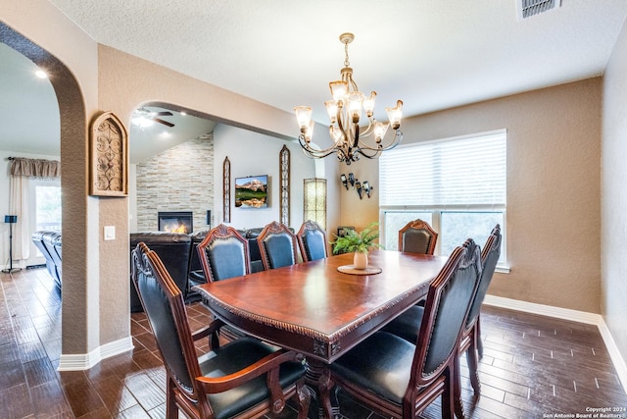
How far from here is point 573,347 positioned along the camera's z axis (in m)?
2.69

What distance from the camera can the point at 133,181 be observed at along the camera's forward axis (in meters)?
7.67

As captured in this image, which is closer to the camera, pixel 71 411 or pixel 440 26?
pixel 71 411

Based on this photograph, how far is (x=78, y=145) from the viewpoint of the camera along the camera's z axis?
242 centimetres

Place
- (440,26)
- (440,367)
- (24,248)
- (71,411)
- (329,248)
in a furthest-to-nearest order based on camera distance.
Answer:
(24,248) > (329,248) > (440,26) > (71,411) > (440,367)

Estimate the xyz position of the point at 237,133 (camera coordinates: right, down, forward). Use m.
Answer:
(-1.87, -1.86, 7.37)

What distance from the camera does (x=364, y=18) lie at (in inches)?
86.7

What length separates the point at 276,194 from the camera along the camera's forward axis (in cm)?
651

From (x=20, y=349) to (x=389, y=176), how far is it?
478 centimetres

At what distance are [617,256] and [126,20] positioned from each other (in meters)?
4.35

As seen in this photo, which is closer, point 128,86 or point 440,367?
point 440,367

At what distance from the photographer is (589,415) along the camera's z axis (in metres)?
1.80

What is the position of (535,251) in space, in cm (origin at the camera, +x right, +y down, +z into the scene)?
(270, 51, 363)

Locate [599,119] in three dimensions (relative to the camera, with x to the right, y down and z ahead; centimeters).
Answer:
(309, -97, 323)

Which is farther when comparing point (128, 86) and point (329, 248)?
point (329, 248)

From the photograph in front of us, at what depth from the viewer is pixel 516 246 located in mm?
3768

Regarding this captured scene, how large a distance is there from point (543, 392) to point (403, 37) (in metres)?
2.81

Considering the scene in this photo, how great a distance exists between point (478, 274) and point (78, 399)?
261 centimetres

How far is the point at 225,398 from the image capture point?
4.16 ft

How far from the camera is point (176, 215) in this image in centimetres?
794

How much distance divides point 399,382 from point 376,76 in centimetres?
288

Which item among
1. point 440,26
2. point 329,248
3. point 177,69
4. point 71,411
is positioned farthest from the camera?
point 329,248

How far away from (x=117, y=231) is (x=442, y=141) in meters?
4.14
